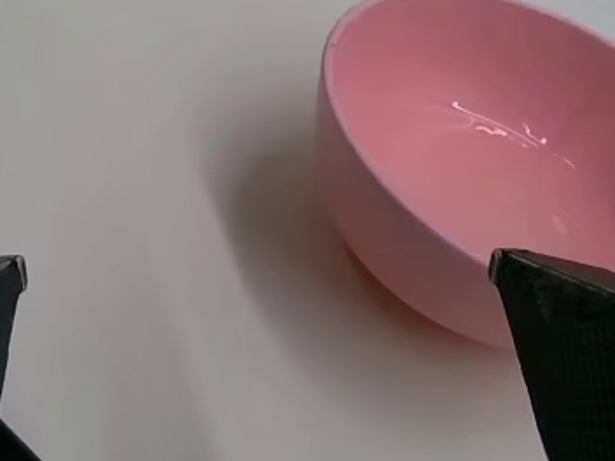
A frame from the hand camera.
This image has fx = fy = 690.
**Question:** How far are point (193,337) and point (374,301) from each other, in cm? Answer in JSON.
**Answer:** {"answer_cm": 5.8}

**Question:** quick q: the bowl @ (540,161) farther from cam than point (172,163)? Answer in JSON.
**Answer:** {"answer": true}

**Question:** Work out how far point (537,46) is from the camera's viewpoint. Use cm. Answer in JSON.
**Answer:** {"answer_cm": 25.4}

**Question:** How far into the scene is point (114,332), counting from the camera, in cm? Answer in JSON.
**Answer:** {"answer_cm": 17.7}

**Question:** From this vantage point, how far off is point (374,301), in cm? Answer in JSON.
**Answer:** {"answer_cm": 21.1}

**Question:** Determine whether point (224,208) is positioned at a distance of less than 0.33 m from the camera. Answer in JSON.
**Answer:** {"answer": true}

